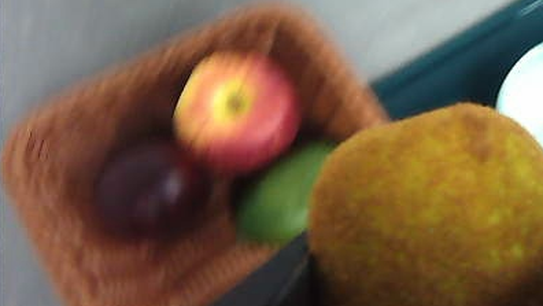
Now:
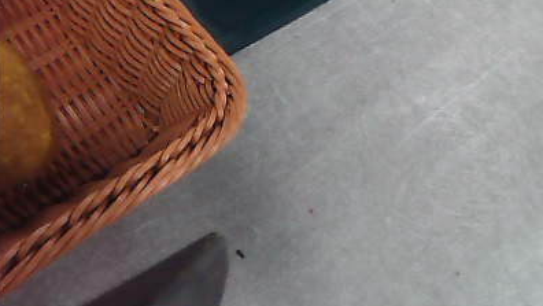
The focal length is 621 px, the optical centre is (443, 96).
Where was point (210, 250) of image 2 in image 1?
on the gripper
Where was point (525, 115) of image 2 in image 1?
out of view
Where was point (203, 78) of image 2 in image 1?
out of view
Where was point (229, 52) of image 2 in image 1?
hidden
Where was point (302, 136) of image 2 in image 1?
out of view
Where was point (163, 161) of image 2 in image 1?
out of view
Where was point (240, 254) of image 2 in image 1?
out of view
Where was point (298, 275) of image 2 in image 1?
out of view
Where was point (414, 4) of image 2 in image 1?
out of view
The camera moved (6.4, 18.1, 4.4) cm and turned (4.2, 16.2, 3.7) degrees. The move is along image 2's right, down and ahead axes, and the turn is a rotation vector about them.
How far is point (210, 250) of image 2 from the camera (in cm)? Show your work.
In image 1: it moves with the camera, so can't triangulate
Depth by eye ~ 11.5 cm
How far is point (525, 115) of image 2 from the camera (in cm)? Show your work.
In image 1: out of view, so can't triangulate
Depth by eye ~ 43.6 cm
